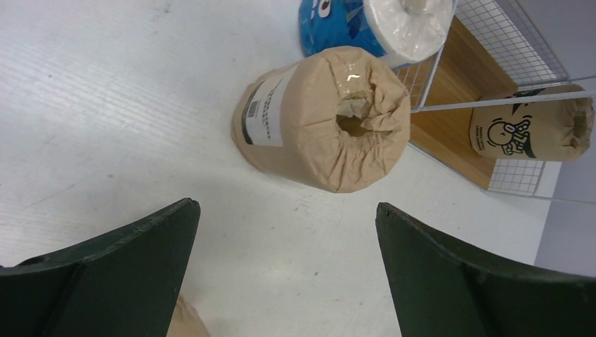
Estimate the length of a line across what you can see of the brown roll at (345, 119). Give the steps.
Real span ≈ 14.8 cm
Edges: (246, 90), (408, 139)
Span in pixels = sqrt((408 - 246)^2 + (139 - 90)^2) = 169 px
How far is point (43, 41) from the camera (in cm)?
21.7
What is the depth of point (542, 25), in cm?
51.6
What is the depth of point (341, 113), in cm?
24.0
